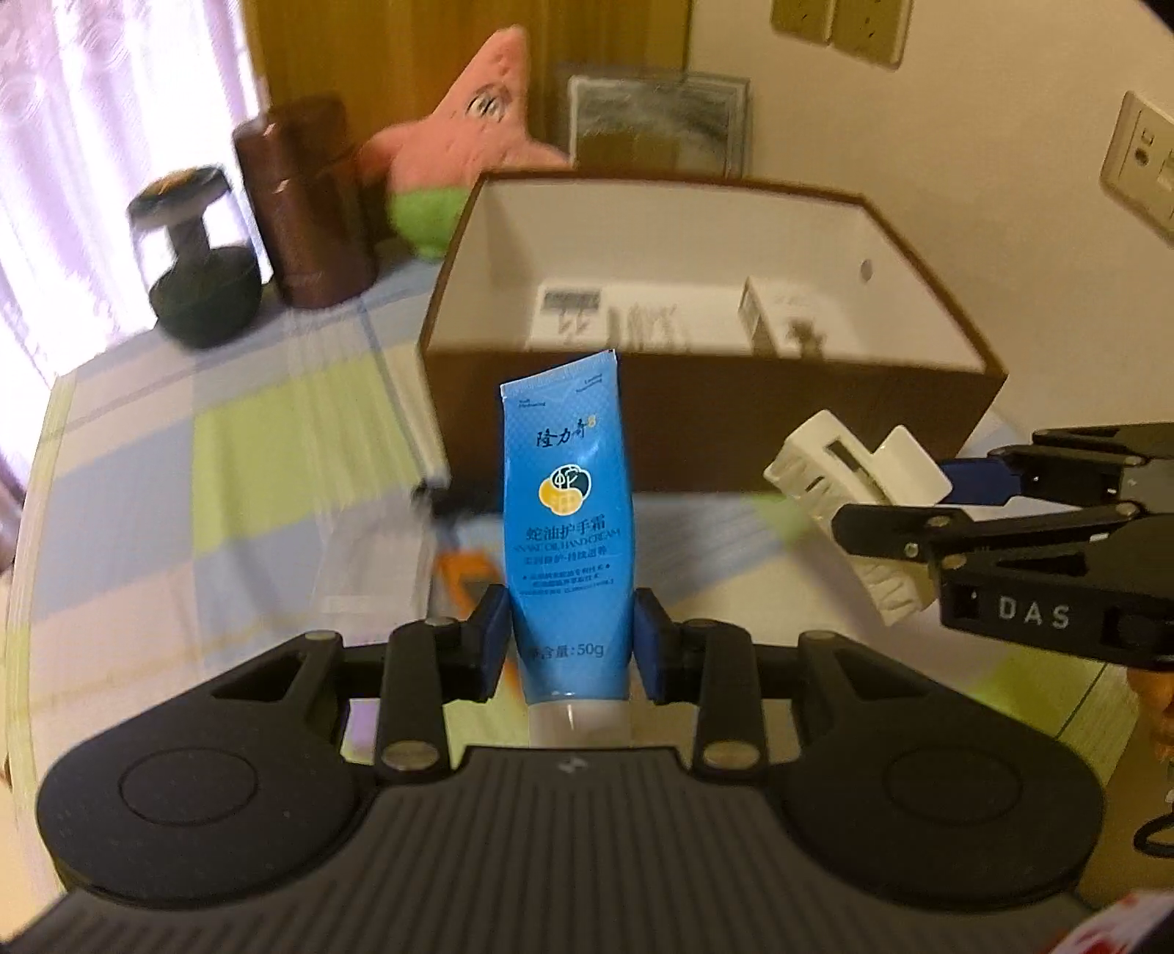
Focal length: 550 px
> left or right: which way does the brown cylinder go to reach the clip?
Right.
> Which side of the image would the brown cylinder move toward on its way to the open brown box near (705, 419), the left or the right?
Right.
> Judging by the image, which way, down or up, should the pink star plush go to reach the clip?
Down.
